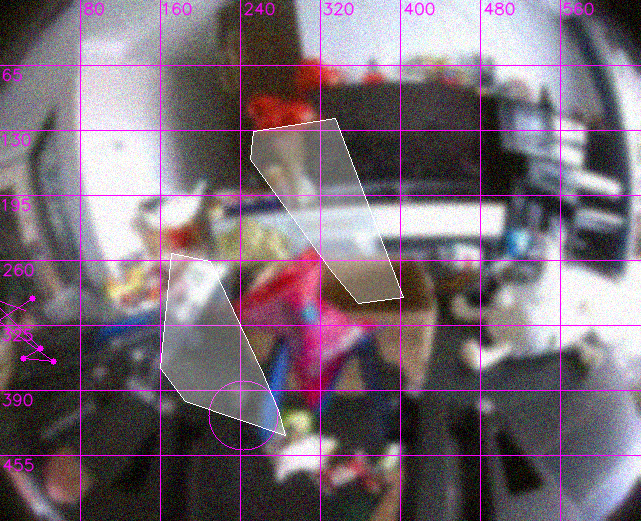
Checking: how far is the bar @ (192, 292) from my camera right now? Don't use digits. fifteen centimetres
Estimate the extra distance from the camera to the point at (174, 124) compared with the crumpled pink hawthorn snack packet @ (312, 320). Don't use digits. two hundred fifteen centimetres
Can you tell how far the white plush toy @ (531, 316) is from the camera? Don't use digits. twenty-seven centimetres
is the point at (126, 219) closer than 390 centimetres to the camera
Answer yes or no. yes
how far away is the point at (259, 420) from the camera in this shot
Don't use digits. six centimetres
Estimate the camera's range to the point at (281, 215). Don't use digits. one hundred forty-eight centimetres
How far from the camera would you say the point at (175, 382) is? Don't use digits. thirty-six centimetres
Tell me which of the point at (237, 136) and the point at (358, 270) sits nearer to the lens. the point at (358, 270)
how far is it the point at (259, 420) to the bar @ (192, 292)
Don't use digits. eleven centimetres
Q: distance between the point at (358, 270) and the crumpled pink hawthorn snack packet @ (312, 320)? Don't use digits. twenty-eight centimetres
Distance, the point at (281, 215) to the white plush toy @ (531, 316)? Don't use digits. one hundred thirty-eight centimetres
